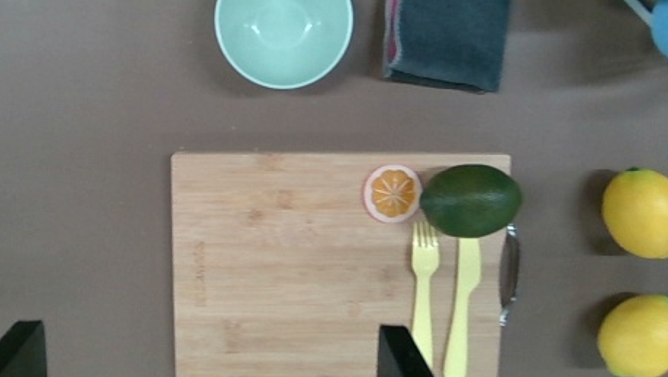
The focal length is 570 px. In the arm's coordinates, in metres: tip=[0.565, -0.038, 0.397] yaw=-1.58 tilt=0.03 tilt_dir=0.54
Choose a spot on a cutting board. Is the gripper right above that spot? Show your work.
Cutting board: at (288, 276)
Going straight down, the gripper lands at: (246, 158)
Offset right in the image ≈ 0.039 m
Offset up in the image ≈ -0.120 m
Image right, in the arm's axes = (cos(yaw), sin(yaw)) = (cos(-1.58), sin(-1.58)) = (-0.009, -1.000)
Image up, in the arm's axes = (-sin(yaw), cos(yaw)) = (1.000, -0.009)
Move = offset right × image right + offset up × image up = 0.039 × (-0.009, -1.000) + (-0.120) × (1.000, -0.009) = (-0.120, -0.038) m
Target = tip + move = (0.565, -0.038) + (-0.120, -0.038) = (0.445, -0.076) m
Length of the move = √((-0.120)² + (-0.038)²) = 0.126 m
Lined up (within 0.02 m)? 0.126 ≥ 0.02, so no
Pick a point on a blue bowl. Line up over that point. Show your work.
Blue bowl: at (285, 16)
Going straight down, the gripper lands at: (246, 158)
Offset right in the image ≈ 0.038 m
Offset up in the image ≈ 0.136 m
Image right, in the arm's axes = (cos(yaw), sin(yaw)) = (cos(-1.58), sin(-1.58)) = (-0.009, -1.000)
Image up, in the arm's axes = (-sin(yaw), cos(yaw)) = (1.000, -0.009)
Move = offset right × image right + offset up × image up = 0.038 × (-0.009, -1.000) + 0.136 × (1.000, -0.009) = (0.136, -0.039) m
Target = tip + move = (0.565, -0.038) + (0.136, -0.039) = (0.701, -0.077) m
Length of the move = √(0.136² + (-0.039)²) = 0.141 m
Lined up before moving (within 0.02 m)? 0.141 ≥ 0.02, so no
